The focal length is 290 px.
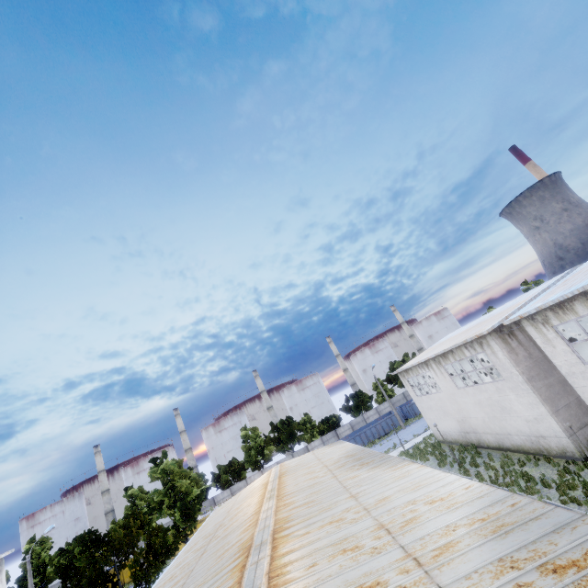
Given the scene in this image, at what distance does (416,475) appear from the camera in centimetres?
1077

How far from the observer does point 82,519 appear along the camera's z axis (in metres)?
75.8

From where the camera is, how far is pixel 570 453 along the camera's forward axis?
54.1 feet

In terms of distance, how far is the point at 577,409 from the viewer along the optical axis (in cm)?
1684

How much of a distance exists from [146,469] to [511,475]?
84.2 meters

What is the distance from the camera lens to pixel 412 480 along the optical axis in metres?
10.5

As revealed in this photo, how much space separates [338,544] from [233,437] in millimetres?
80297

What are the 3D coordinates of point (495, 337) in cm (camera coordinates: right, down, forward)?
(1264, 273, 1842)

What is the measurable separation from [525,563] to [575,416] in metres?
17.3

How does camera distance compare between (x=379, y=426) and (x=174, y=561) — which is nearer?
(x=174, y=561)

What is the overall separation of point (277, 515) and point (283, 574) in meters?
5.37

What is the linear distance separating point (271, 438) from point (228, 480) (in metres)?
10.7

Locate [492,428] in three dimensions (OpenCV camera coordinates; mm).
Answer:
(14747, 9979, 21797)

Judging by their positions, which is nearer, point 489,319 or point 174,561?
point 174,561

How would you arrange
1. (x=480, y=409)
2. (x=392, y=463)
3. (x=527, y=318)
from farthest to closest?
(x=480, y=409)
(x=527, y=318)
(x=392, y=463)

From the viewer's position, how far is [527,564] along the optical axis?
473cm

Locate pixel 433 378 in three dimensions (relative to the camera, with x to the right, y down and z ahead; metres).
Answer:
(15.71, 9.59, 33.19)

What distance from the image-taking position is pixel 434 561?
18.5ft

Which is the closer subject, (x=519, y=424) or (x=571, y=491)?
(x=571, y=491)

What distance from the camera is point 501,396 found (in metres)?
19.7

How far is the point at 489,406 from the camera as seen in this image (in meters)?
21.2

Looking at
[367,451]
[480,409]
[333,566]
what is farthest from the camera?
[480,409]

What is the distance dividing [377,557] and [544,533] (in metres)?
3.30
